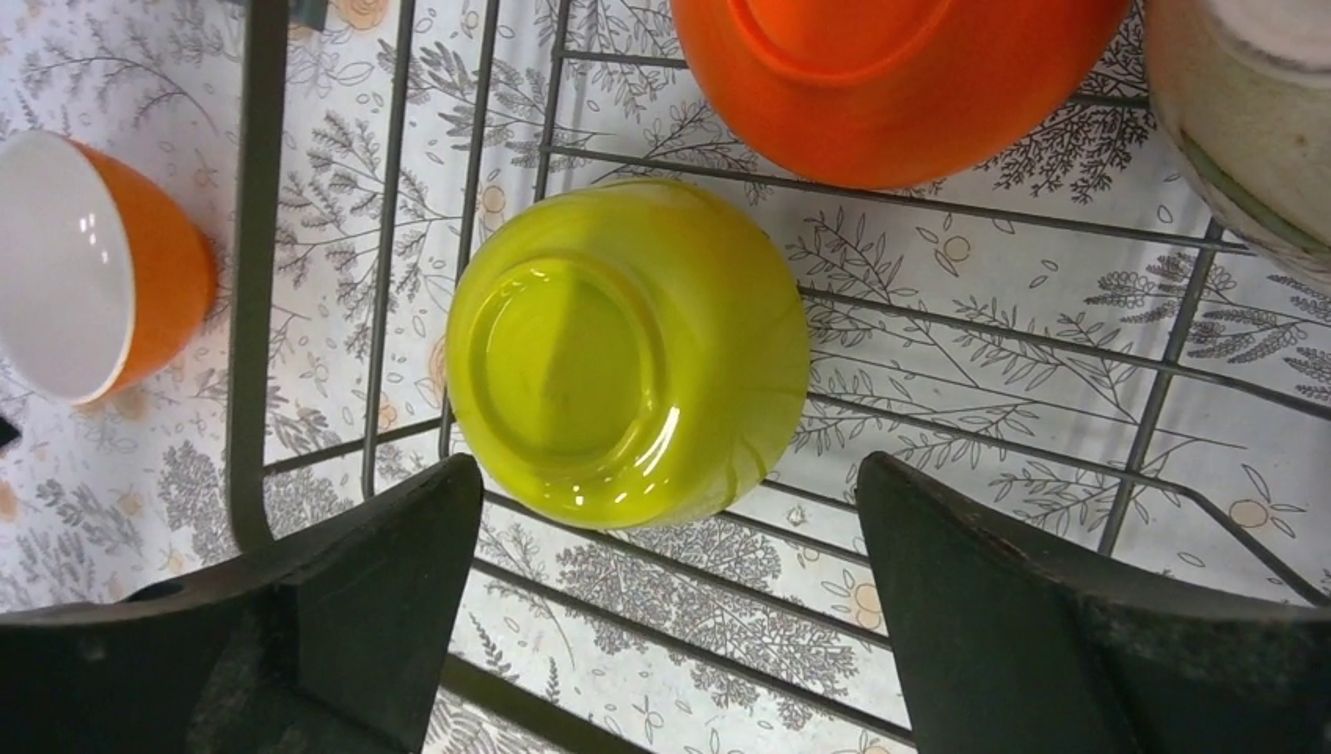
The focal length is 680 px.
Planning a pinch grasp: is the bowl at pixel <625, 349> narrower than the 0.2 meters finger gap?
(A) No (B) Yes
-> B
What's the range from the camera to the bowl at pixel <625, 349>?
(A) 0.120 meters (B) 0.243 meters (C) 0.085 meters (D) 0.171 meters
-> D
